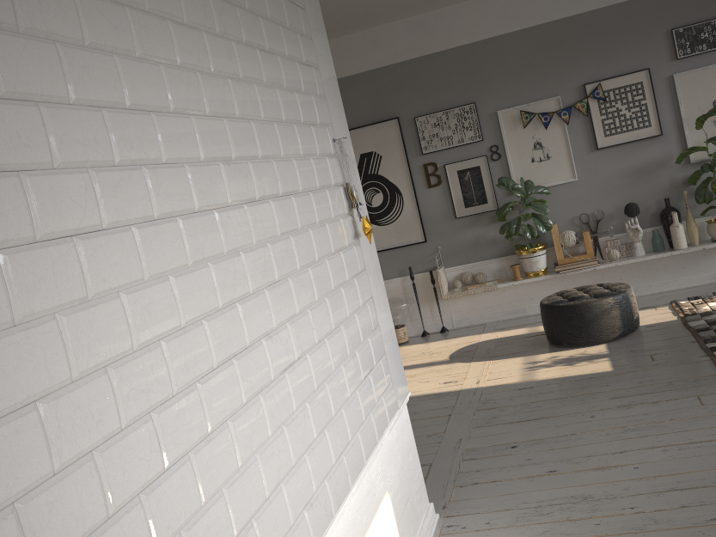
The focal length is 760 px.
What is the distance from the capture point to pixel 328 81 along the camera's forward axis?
3135mm

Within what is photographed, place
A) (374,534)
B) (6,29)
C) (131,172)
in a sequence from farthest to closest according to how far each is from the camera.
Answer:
(374,534) → (131,172) → (6,29)

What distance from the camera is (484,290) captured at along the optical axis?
7009 mm

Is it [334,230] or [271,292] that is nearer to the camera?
[271,292]

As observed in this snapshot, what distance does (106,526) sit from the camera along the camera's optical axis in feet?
4.27

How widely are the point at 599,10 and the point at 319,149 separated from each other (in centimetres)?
484

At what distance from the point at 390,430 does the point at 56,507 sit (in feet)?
6.46

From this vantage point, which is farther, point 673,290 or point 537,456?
point 673,290

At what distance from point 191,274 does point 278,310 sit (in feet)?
1.56

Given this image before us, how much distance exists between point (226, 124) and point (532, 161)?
5334 millimetres

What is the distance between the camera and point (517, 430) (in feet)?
14.2

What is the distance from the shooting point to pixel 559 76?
22.4 ft

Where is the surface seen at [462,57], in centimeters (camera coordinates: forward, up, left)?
(702, 198, -97)

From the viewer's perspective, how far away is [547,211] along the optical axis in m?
6.67

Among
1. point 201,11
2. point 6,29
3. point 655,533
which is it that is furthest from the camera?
point 655,533

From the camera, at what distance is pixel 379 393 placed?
2958 mm

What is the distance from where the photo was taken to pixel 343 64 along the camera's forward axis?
7.31m

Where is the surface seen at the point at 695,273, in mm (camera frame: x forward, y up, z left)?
(6805, -47, -3058)

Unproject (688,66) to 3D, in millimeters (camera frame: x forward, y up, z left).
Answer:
(6547, 1776, -2903)

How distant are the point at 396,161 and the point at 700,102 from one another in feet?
9.12

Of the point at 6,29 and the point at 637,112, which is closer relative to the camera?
the point at 6,29

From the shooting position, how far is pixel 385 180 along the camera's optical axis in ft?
24.2

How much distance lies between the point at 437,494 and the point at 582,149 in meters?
4.19
